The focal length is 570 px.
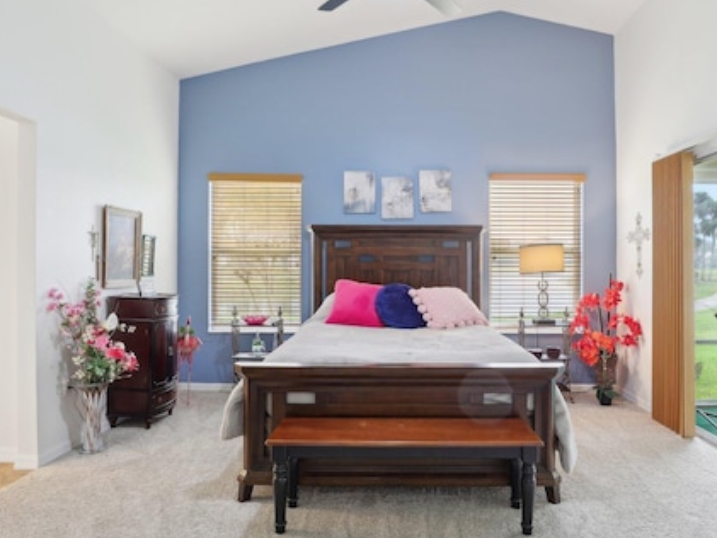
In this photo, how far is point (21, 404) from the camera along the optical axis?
366cm

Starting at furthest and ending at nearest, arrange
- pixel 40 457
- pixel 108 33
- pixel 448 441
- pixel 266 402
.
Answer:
1. pixel 108 33
2. pixel 40 457
3. pixel 266 402
4. pixel 448 441

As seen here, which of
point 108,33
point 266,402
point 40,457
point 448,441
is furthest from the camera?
point 108,33

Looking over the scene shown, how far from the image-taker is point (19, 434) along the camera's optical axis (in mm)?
3653

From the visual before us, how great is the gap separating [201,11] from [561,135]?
3.36 metres

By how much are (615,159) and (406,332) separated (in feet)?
9.51

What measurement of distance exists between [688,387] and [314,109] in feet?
13.2

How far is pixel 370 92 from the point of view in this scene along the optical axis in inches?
219

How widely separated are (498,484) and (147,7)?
393cm

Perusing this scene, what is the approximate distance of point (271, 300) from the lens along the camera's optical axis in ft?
18.6

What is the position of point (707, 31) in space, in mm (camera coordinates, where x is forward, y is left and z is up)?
(3694, -2335, 1588)

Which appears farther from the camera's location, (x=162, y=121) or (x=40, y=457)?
(x=162, y=121)

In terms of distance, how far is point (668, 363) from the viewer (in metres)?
4.14

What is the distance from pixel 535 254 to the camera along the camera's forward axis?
5.09 m

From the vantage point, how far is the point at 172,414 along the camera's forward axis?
4.82m

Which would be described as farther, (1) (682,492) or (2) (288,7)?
(2) (288,7)

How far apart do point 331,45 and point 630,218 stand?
324cm

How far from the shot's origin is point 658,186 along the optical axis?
171 inches

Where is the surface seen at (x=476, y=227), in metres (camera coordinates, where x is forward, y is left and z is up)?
(5.21, -1.09, 0.38)

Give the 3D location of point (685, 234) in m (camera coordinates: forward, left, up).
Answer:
(3.99, -2.36, 0.25)

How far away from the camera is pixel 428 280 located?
5233 mm

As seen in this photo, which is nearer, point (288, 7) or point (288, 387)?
point (288, 387)

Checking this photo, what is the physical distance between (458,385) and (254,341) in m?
2.79
